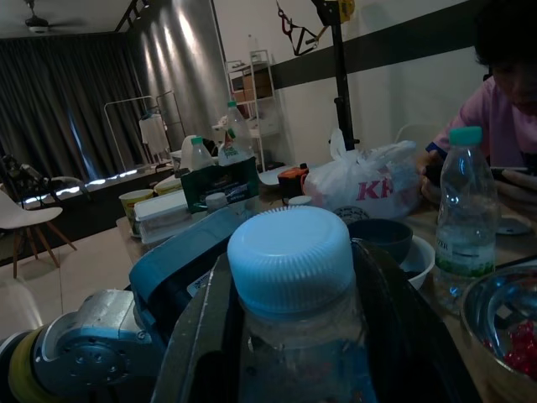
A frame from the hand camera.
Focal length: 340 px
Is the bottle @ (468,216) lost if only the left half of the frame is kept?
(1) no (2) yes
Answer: 2
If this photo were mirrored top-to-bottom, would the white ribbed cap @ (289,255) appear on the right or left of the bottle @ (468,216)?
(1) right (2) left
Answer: 2
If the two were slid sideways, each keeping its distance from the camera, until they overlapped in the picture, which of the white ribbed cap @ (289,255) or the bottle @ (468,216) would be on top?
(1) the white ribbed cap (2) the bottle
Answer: 1
